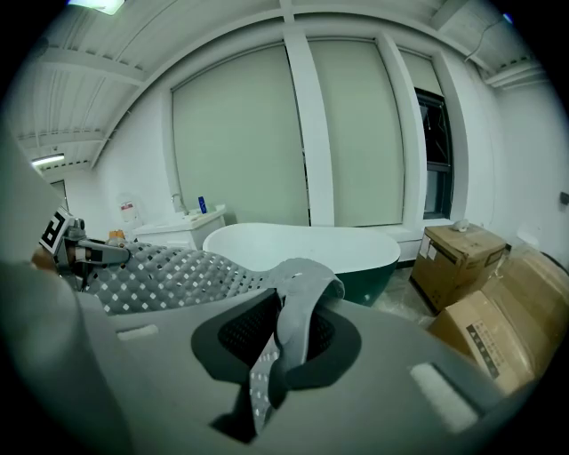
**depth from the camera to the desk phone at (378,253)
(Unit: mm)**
no desk phone in view

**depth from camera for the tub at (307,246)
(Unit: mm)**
1085 millimeters

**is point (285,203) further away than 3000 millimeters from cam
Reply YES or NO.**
NO

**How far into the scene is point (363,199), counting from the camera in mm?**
1089 millimeters

